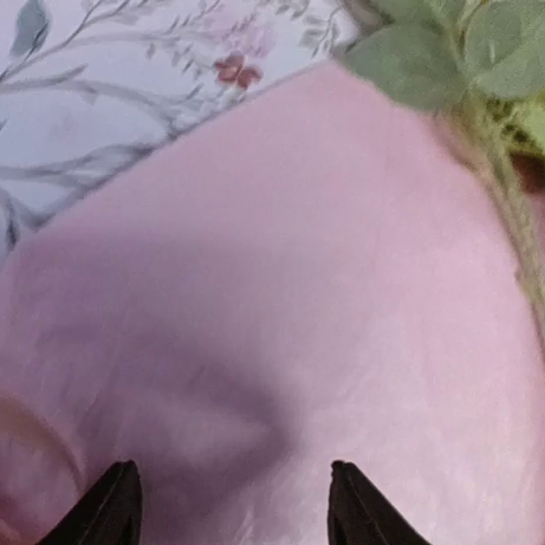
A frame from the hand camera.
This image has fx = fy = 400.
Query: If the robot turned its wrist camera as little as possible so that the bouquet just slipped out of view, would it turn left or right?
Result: Left.
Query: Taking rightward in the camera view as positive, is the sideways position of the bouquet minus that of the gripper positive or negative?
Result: Positive.
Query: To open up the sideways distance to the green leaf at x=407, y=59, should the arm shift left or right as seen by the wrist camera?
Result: Left.
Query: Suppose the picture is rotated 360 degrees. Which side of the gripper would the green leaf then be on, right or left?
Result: Right.
